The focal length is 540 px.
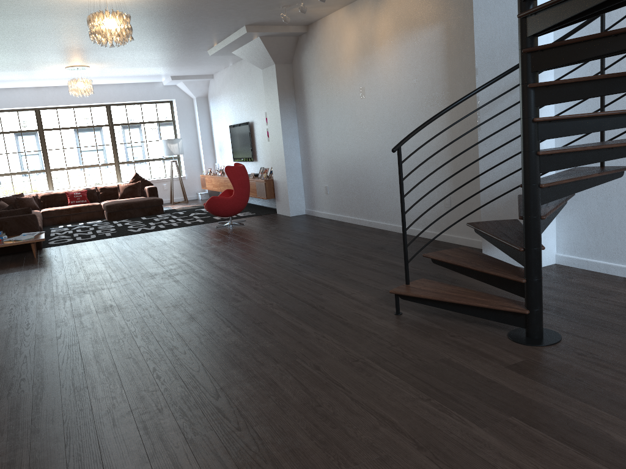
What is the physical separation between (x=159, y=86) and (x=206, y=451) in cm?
1240

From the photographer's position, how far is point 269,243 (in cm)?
704

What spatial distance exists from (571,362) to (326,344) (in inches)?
55.7

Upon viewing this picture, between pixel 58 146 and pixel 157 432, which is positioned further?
pixel 58 146

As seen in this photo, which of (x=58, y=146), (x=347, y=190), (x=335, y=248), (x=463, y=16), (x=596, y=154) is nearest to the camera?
(x=596, y=154)

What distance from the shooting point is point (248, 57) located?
9306 millimetres

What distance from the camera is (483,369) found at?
2919 millimetres

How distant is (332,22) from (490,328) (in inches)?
219

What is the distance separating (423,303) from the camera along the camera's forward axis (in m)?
3.74

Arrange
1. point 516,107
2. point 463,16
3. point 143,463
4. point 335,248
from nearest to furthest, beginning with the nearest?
point 143,463 < point 516,107 < point 463,16 < point 335,248

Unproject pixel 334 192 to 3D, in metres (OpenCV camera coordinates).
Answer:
(0.33, -0.66, 8.41)

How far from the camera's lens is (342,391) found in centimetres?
282

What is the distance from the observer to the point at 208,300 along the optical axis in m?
4.70

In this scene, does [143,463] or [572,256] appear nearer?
[143,463]

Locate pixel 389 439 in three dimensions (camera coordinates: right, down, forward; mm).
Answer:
(331, 884, 2338)

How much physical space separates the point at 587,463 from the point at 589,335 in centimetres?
135

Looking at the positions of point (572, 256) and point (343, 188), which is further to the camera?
point (343, 188)

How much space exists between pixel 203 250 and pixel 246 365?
391cm

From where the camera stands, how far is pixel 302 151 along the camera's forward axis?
9.18 meters

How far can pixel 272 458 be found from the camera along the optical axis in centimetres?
228

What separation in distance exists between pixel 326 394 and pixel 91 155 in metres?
12.1

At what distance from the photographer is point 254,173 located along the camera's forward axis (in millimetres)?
11470

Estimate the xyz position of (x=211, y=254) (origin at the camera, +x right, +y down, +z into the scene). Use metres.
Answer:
(-1.26, 0.25, 6.71)
